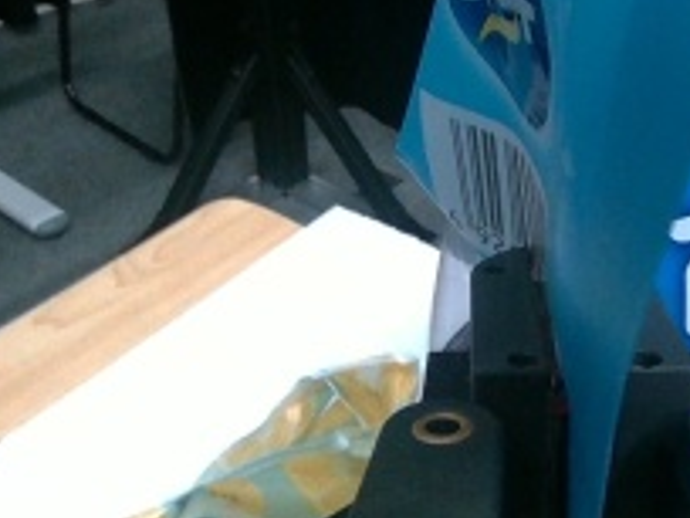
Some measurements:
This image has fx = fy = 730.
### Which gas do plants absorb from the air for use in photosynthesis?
Carbon dioxide

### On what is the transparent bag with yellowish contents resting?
A white surface

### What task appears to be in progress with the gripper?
Handling a blue package

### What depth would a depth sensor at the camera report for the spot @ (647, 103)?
The camera is 54 mm from the spot @ (647, 103).

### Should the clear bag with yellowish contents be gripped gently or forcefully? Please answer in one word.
Gently

